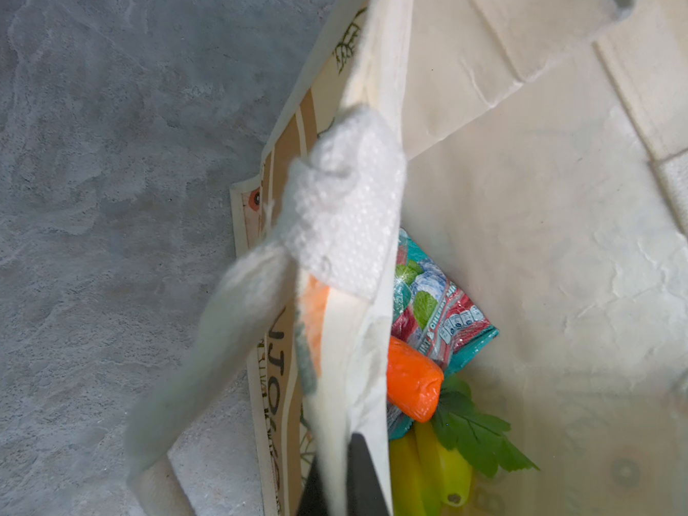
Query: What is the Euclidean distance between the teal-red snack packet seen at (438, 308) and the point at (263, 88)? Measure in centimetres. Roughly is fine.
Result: 30cm.
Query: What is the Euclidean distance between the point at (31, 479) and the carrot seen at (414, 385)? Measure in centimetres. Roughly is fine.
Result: 28cm.
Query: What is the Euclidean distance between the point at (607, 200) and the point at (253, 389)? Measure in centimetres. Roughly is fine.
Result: 29cm.
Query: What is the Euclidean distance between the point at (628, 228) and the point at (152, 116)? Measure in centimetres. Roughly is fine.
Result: 39cm.
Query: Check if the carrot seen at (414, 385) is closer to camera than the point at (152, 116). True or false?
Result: True.
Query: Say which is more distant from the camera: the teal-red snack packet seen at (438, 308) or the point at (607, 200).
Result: The teal-red snack packet seen at (438, 308).
